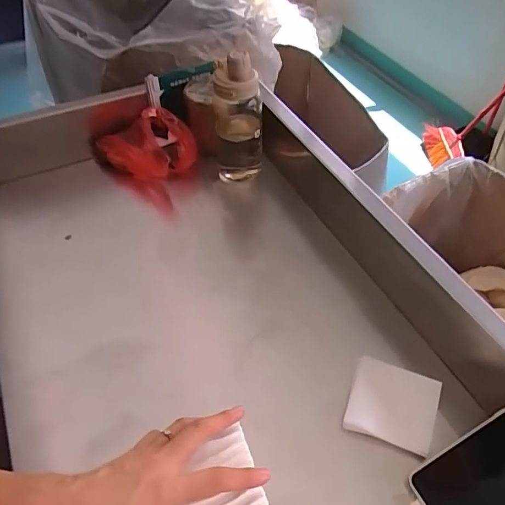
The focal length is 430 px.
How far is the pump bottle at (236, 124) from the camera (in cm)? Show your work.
Opposite edges: (232, 50), (244, 180)
Real size: about 20.9 cm
Size in pixels = sqrt((244 - 232)^2 + (180 - 50)^2) = 131 px
Depth = focal length * real size / size in pixels = 430 * 20.9 / 131 = 68.6 cm
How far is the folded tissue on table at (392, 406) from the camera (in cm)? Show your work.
Opposite edges: (350, 390), (435, 420)
Real size: about 10.5 cm
Size in pixels = sqrt((435 - 350)^2 + (420 - 390)^2) = 90 px
Depth = focal length * real size / size in pixels = 430 * 10.5 / 90 = 50.2 cm
